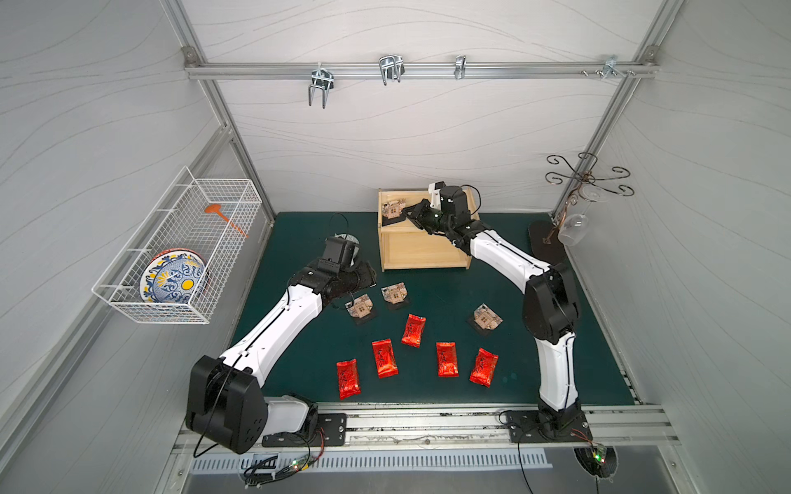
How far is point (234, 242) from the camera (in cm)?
69.5
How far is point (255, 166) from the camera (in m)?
1.085
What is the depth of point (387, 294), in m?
1.000
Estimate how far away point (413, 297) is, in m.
1.003
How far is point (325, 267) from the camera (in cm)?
63.8
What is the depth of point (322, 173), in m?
1.107
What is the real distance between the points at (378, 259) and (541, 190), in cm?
71.3
